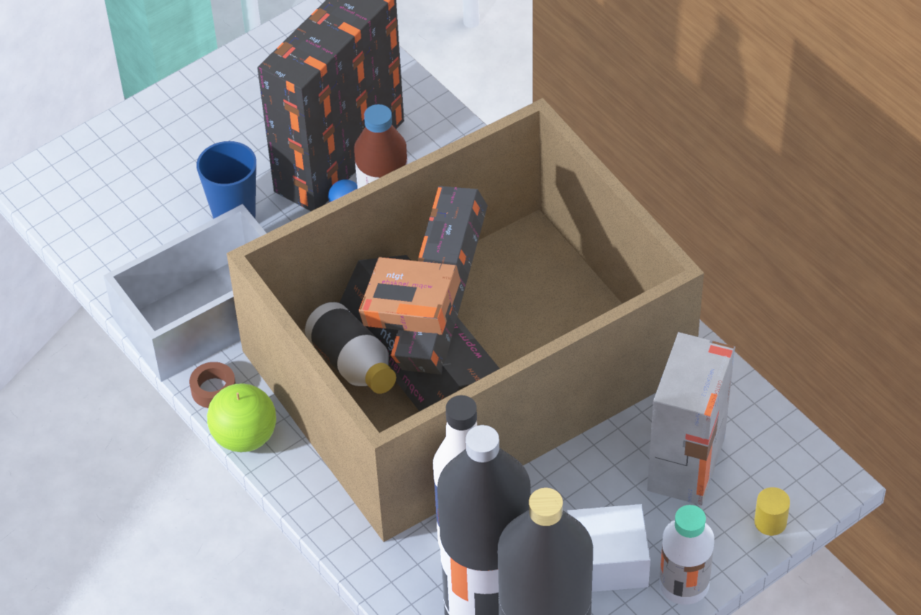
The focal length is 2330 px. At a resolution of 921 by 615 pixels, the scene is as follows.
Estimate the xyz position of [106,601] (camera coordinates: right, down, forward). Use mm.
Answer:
(-510, 424, 3366)

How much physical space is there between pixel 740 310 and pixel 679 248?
0.81 metres

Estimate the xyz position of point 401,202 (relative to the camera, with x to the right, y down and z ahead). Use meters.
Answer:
(-0.064, -0.114, 2.542)

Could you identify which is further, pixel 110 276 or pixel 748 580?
pixel 110 276

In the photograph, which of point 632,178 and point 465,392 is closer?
point 465,392

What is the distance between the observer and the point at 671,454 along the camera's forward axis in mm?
2391

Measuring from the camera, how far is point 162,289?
262.3 cm

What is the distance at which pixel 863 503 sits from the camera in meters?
2.44

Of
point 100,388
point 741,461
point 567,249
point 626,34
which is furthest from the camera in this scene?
point 100,388

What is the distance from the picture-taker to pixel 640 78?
3.13 meters

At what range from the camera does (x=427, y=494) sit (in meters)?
2.41

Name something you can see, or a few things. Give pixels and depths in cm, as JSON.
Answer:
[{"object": "box", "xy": [690, 418], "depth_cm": 233.2}, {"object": "bin", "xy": [182, 294], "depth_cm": 263.4}]

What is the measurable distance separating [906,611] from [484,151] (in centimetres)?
111.8

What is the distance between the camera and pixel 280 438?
8.240ft

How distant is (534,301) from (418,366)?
0.22 m

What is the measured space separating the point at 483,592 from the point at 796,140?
0.89m

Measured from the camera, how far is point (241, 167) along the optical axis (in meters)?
2.67

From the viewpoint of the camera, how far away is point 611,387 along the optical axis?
2473 mm
